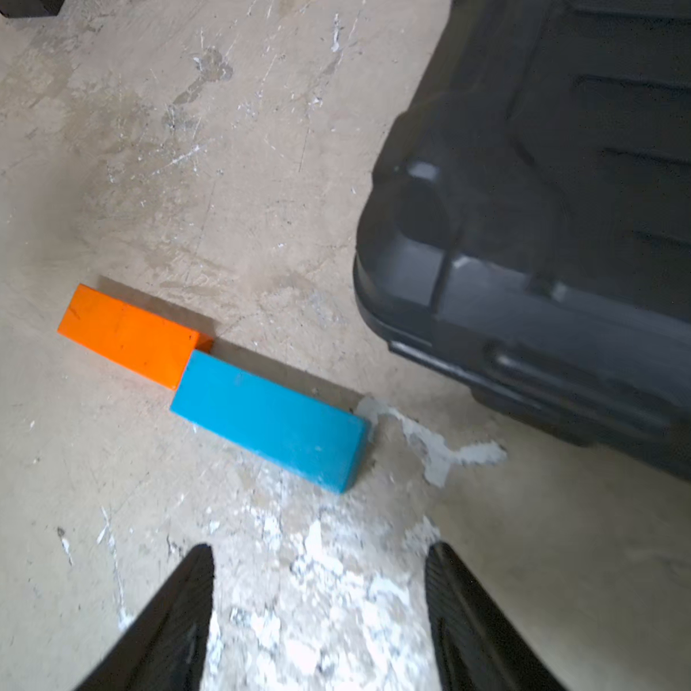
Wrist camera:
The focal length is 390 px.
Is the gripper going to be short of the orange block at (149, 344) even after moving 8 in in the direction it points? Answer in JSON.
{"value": false}
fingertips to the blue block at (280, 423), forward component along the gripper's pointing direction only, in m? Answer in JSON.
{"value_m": 0.070}
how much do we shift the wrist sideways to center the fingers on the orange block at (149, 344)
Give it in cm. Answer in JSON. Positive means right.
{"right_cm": -8.5}
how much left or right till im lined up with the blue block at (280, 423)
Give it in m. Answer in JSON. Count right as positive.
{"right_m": -0.016}
